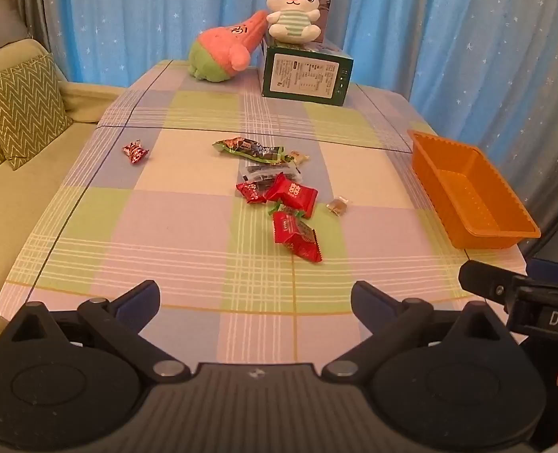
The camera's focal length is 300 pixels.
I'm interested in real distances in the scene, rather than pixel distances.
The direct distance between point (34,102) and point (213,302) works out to 44.8 inches.
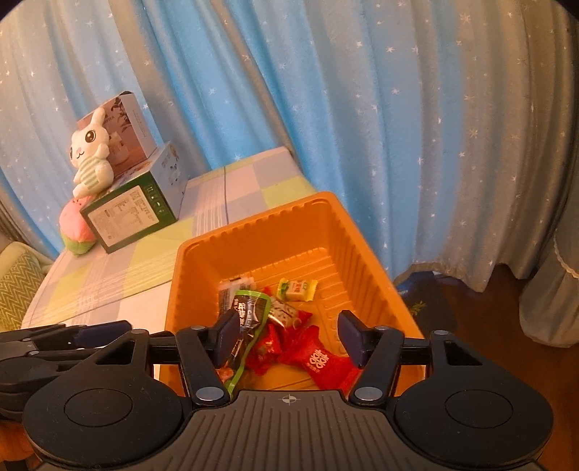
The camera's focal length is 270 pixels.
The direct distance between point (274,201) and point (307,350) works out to 12.3 inches.
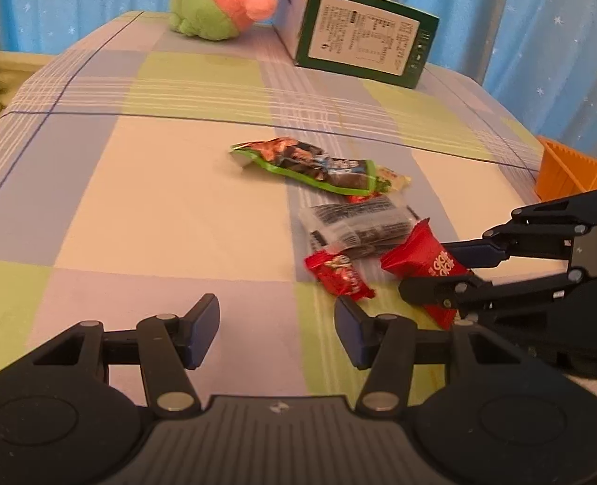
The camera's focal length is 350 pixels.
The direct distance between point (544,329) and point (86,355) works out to 6.5 inches.
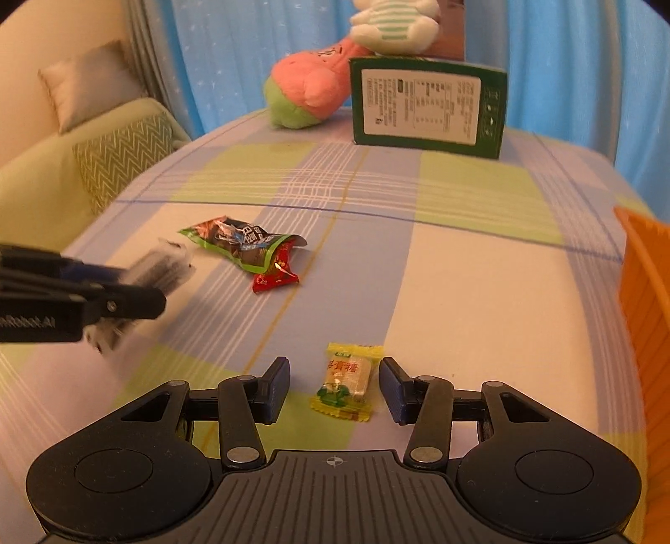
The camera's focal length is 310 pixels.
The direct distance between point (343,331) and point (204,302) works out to 4.1 inches.
